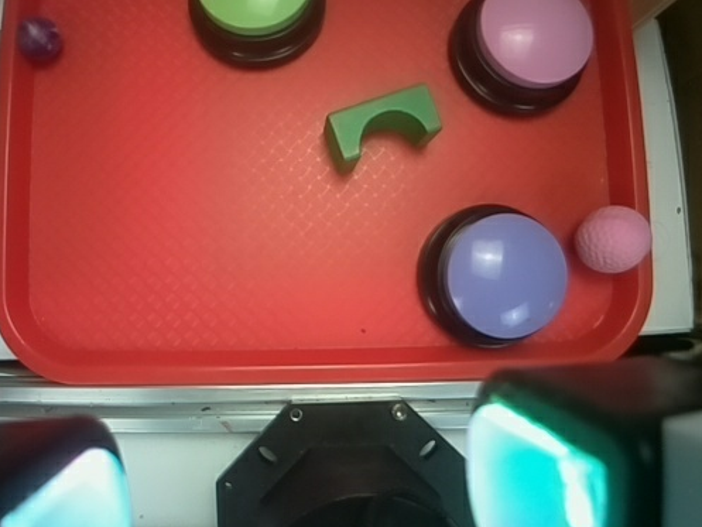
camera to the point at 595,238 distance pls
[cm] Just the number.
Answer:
28.4
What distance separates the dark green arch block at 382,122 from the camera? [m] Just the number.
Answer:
0.280
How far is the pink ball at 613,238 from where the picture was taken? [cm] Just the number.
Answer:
27.9
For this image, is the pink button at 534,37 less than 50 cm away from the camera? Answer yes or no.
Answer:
Yes
